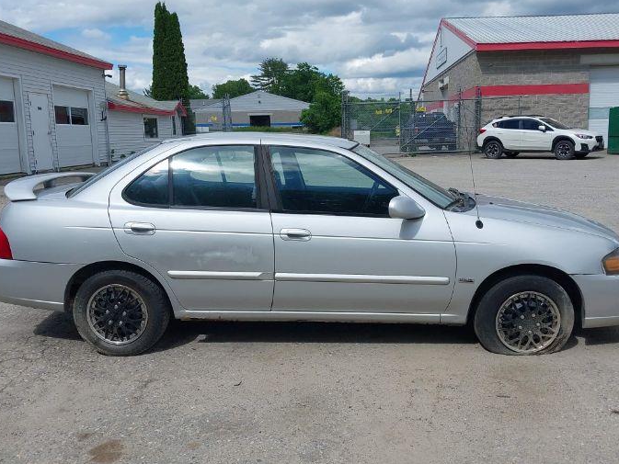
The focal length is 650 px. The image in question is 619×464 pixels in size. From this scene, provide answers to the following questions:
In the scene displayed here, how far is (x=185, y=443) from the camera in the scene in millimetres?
3404

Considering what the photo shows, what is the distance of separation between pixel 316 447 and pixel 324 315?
4.29 ft

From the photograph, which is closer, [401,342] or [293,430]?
[293,430]

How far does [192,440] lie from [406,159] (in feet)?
83.4

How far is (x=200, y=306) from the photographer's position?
455 cm

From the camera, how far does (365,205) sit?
448cm

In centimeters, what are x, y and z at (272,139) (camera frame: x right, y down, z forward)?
(-27, -67, 472)

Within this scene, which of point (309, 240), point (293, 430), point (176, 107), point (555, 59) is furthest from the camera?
point (176, 107)

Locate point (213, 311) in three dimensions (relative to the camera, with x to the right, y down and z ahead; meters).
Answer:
(-0.67, 0.56, 4.57)

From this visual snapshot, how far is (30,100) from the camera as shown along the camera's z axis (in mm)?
20008

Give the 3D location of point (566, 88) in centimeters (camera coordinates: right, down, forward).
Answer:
(1192, -667, 2978)

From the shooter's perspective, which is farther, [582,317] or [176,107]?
[176,107]

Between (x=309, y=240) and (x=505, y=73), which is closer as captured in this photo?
(x=309, y=240)

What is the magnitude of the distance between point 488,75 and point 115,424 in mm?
29142

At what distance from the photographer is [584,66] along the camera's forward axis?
29.6 meters

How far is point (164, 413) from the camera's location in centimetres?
373

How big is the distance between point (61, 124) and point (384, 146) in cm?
1483

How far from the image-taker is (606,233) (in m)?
4.54

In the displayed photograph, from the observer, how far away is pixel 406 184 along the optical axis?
4536mm

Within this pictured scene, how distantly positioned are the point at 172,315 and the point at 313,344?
103 cm

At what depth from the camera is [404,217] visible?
14.1 ft

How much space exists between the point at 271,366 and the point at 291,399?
526mm

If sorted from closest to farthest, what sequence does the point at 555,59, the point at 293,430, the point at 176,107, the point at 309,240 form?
the point at 293,430
the point at 309,240
the point at 555,59
the point at 176,107
